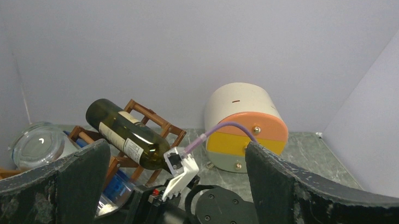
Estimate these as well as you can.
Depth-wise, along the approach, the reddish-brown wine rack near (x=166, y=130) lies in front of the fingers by 9 in.
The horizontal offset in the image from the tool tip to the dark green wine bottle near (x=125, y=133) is 5 in to the left.
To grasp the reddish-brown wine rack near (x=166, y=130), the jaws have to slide left.
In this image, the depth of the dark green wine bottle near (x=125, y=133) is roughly 19 in.
